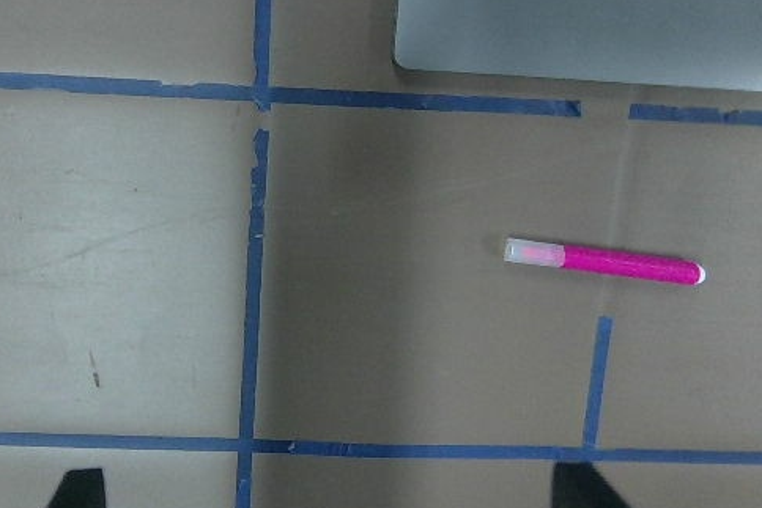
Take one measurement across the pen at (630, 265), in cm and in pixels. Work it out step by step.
Real size ≈ 13.9 cm
Opposite edges: (506, 249), (706, 275)
Size in pixels = √((706 − 506)² + (275 − 249)²) = 202 px
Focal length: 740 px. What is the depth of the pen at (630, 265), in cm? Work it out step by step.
Depth = focal length × real size ÷ size in pixels = 740 × 13.9 ÷ 202 = 50.9 cm
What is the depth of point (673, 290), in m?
0.502
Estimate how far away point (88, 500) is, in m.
0.124
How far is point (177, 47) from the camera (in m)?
0.452
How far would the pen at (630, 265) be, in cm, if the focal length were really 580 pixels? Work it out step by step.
Depth = focal length × real size ÷ size in pixels = 580 × 13.9 ÷ 202 = 39.9 cm
